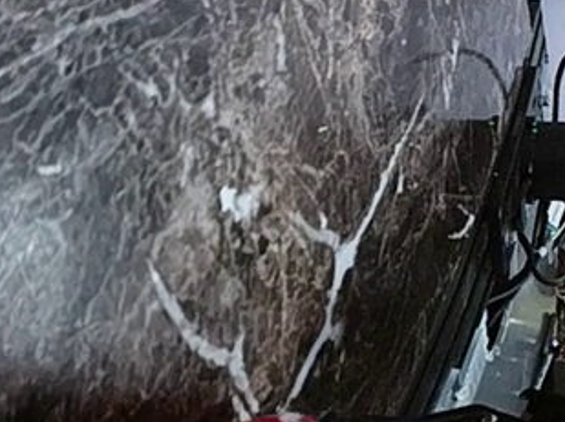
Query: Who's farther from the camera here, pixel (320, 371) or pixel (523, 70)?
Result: From the camera's viewpoint, the farther of pixel (320, 371) and pixel (523, 70) is pixel (523, 70).
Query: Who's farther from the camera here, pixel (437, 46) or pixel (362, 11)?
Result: From the camera's viewpoint, the farther of pixel (437, 46) and pixel (362, 11) is pixel (437, 46).
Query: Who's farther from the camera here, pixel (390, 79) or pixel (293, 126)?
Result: From the camera's viewpoint, the farther of pixel (390, 79) and pixel (293, 126) is pixel (390, 79).
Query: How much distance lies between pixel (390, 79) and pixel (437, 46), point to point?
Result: A string stretched from pixel (390, 79) to pixel (437, 46) would measure 6.6 cm.
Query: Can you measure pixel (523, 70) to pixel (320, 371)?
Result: Pixel (523, 70) and pixel (320, 371) sit about 38.8 cm from each other.
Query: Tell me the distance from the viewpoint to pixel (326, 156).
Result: The camera sees pixel (326, 156) at a depth of 20.6 cm.
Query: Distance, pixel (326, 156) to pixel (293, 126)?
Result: Pixel (293, 126) lies at a distance from pixel (326, 156) of about 2.4 cm.
